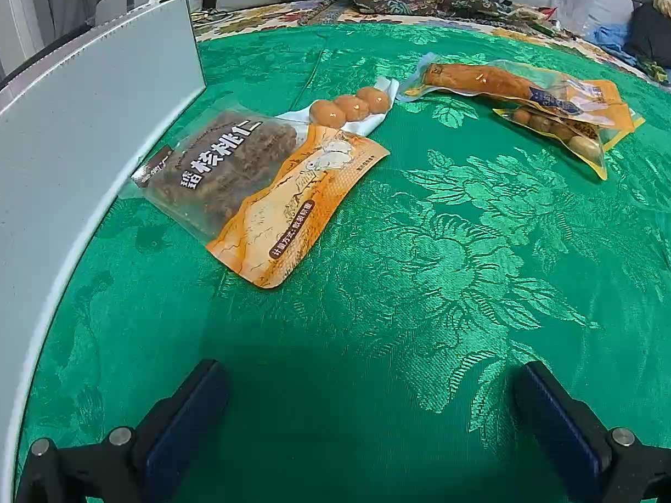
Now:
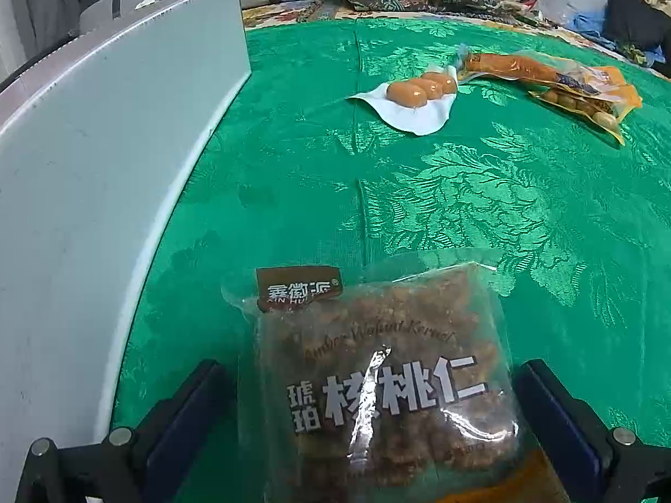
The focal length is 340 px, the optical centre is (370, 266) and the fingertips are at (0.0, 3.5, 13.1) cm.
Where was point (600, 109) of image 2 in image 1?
[580, 133]
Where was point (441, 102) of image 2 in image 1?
[361, 124]
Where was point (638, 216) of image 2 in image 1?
[598, 280]
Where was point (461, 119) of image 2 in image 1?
[388, 145]
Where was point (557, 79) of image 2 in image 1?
[528, 95]
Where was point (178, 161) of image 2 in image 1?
[99, 193]
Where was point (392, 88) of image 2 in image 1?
[312, 109]
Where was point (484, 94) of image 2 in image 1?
[435, 113]
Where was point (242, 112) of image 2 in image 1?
[176, 135]
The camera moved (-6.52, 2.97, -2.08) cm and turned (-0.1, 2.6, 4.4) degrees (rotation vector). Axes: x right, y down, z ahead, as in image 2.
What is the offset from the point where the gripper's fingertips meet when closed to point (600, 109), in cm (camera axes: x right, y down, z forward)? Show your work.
Match in image 1: (580, 133)
Lens distortion: too large to triangulate
Depth ~ 21.3 cm
Right of the camera ~ 19.2 cm
Down from the camera ~ -13.1 cm
From the fingertips = (right, down, depth) - fingertips = (19.2, -13.1, 21.3) - (0.0, 3.5, 13.1) = (19.2, -16.6, 8.2) cm
Between the fingers? no
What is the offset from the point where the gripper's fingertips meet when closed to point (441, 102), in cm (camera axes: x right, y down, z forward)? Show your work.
Match in image 1: (361, 124)
Lens distortion: too large to triangulate
Depth ~ 21.4 cm
Right of the camera ~ 5.0 cm
Down from the camera ~ -11.4 cm
From the fingertips = (right, down, depth) - fingertips = (5.0, -11.4, 21.4) - (0.0, 3.5, 13.1) = (5.0, -14.9, 8.3) cm
Between the fingers? no
